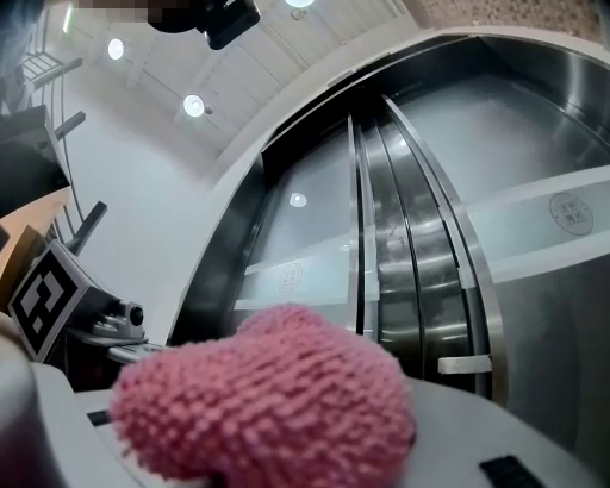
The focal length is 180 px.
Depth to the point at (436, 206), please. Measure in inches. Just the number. 16.8
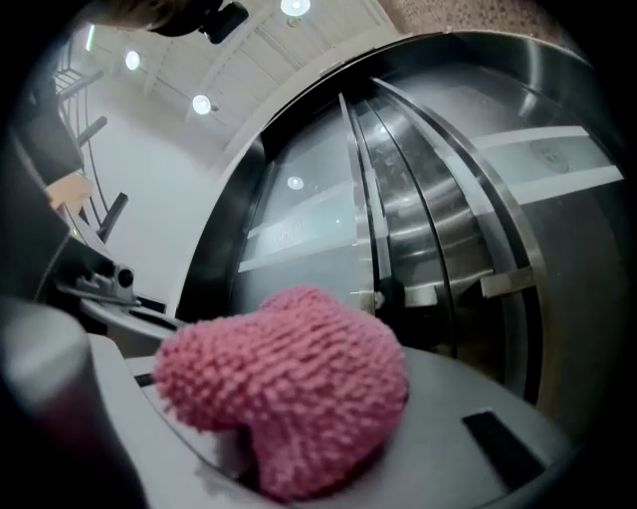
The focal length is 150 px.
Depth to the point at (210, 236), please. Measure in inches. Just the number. 28.2
